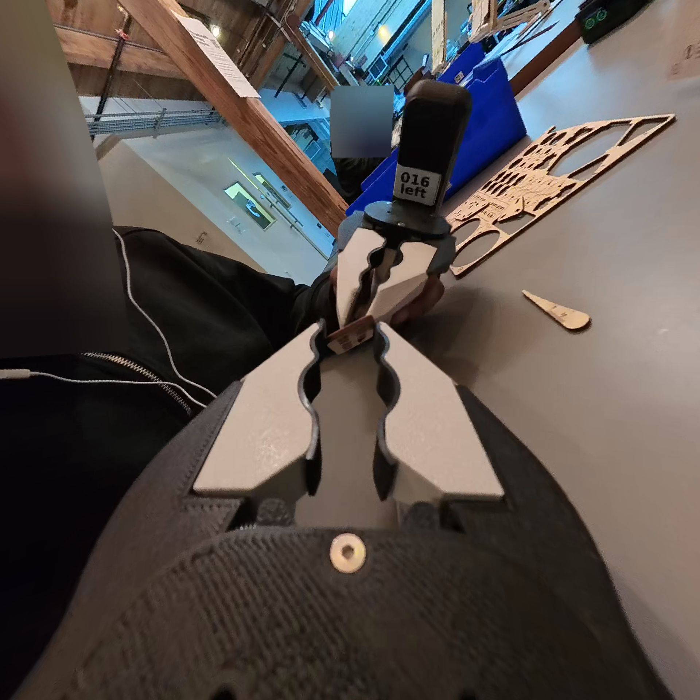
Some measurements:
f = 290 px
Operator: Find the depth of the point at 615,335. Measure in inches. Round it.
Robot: 6 inches
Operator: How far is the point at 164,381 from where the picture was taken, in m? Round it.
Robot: 0.25 meters
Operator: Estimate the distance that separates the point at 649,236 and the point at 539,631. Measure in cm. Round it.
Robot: 22 centimeters
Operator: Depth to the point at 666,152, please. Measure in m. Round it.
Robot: 0.21 meters
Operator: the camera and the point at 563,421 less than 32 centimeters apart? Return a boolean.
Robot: true
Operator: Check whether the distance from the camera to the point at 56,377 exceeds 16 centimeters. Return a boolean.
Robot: true
